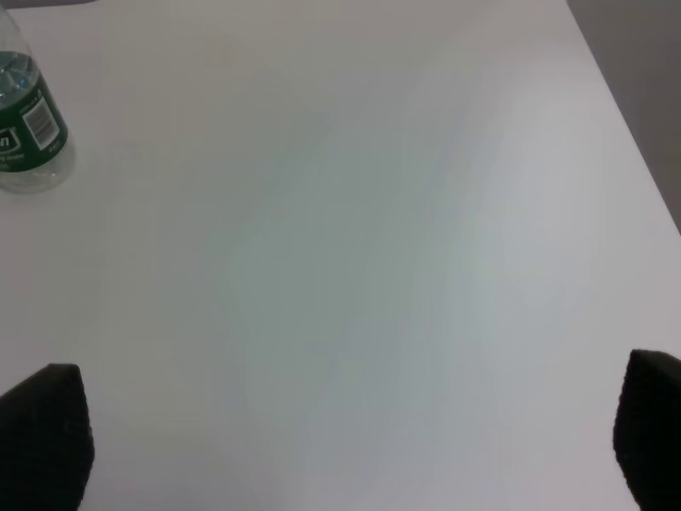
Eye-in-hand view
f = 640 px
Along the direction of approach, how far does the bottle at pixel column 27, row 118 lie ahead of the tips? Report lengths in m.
0.285
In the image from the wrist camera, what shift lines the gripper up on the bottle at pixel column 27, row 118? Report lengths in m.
0.186 left, then 0.005 up
